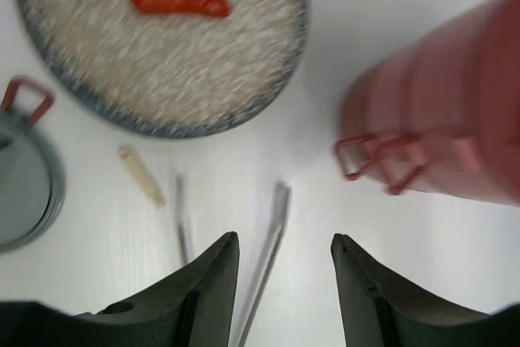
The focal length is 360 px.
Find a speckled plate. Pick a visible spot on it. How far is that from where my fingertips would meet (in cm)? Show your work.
Where the fingertips would meet: pixel (288, 244), depth ≈ 14.9 cm
Speckled plate: pixel (167, 76), depth ≈ 36.2 cm
Forward = object depth − fingertip depth = 36.2 − 14.9 = 21.3 cm
Right of the fingertips ≈ -12.7 cm
Down from the fingertips ≈ -14.4 cm
Straight-line distance = √(forward² + right² + down²) = √(21.3² + (-12.7)² + (-14.4)²) = 28.7 cm
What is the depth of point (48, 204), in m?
0.348
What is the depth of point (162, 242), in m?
0.388
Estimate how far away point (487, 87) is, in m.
0.200
